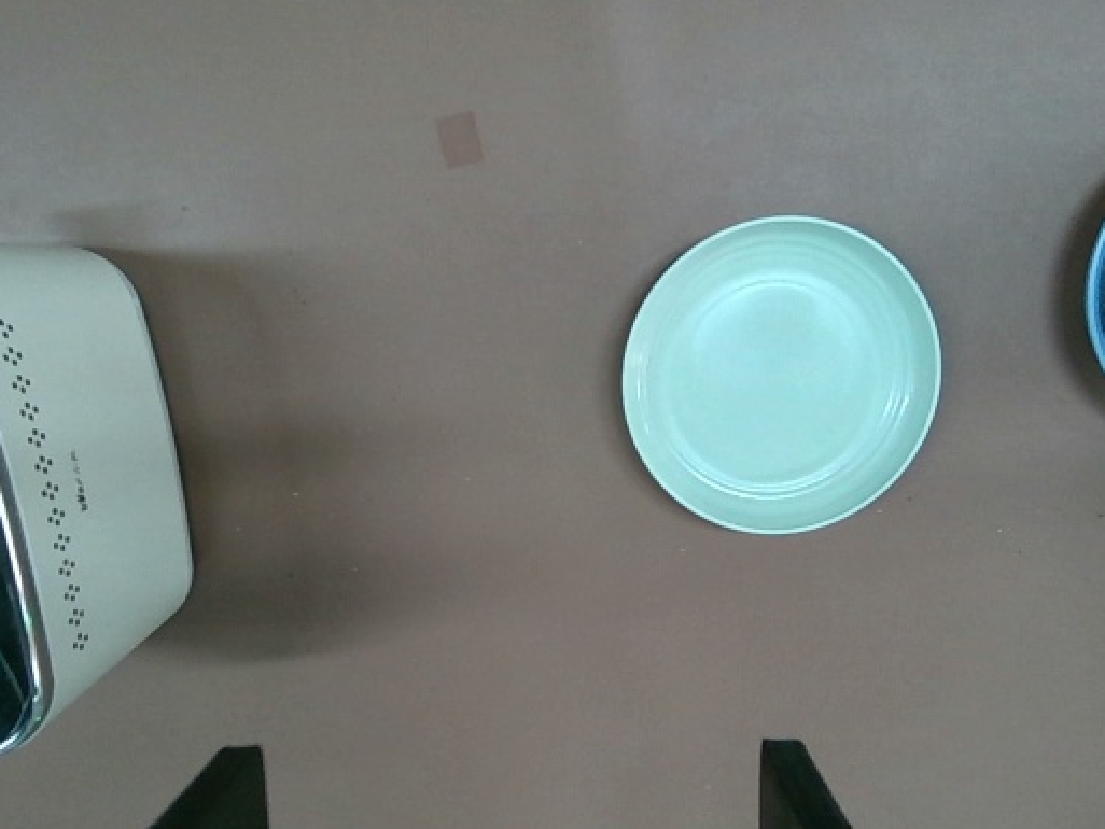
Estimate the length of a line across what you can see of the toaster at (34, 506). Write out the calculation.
Real size ≈ 25.0 cm
Endpoints: (34, 248), (34, 733)
Apparent size = 733 − 248 = 485 px
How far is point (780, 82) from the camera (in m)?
0.504
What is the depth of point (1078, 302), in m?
0.533
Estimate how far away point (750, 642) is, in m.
0.581
